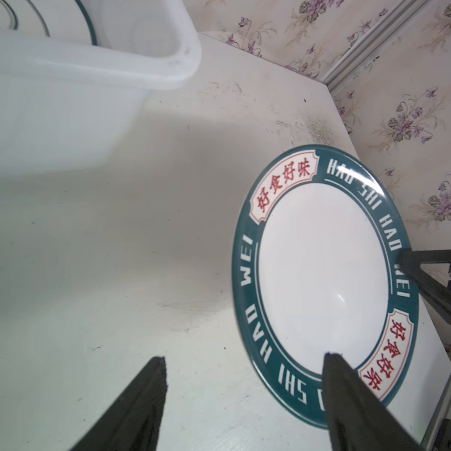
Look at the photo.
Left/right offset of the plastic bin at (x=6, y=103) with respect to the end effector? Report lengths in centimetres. left by 11.9
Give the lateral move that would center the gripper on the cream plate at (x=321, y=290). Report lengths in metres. right by 0.054
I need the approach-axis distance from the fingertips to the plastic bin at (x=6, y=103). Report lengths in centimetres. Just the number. 7.5
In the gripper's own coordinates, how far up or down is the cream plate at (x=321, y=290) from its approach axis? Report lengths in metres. down by 0.038
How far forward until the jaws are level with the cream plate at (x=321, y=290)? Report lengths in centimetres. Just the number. 8.5
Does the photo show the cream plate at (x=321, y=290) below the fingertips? no
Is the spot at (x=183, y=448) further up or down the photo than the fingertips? down
